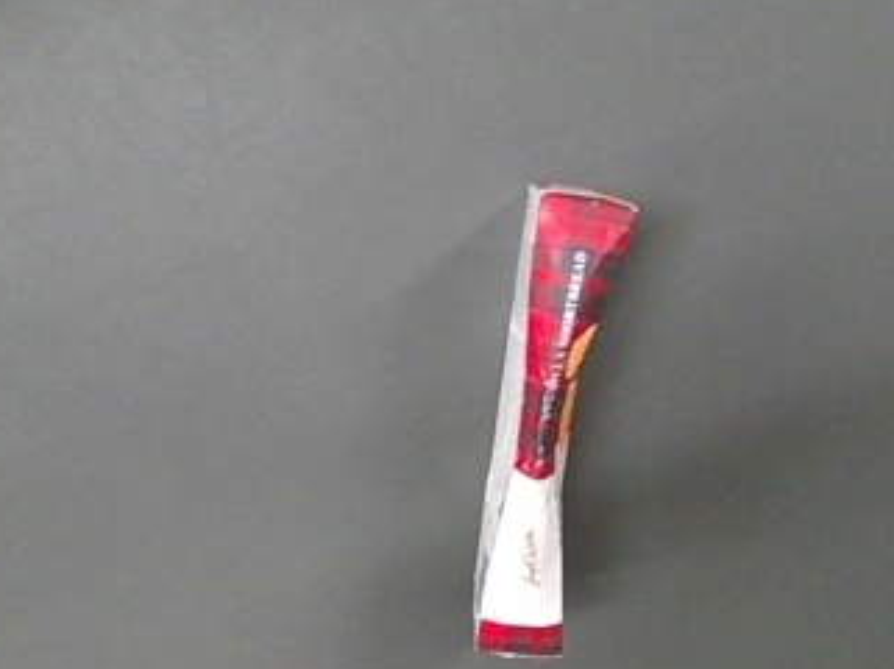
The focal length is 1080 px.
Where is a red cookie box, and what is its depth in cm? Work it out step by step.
Position in the image: (552, 425)
Endpoints: (518, 654), (584, 191)
Span in pixels = √((584 - 518)² + (654 - 191)²) = 468 px
True span ≈ 20.9 cm
Distance = focal length · true span / span in pixels = 1080 · 20.9 / 468 = 48.2 cm
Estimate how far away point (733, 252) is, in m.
0.550
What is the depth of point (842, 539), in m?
0.596
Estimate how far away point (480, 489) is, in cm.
58.9
